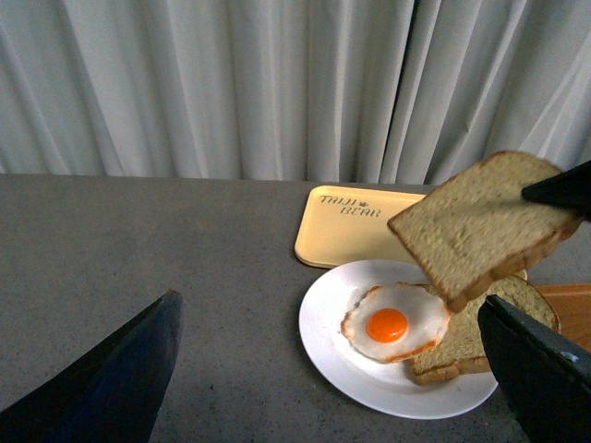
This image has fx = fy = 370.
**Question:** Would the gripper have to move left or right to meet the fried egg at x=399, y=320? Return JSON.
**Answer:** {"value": "right"}

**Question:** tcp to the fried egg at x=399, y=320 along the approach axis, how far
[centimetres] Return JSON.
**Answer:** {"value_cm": 19.9}

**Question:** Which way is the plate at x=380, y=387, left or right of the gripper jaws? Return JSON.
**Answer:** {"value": "right"}

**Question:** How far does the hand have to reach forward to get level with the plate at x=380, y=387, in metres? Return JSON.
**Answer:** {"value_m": 0.140}

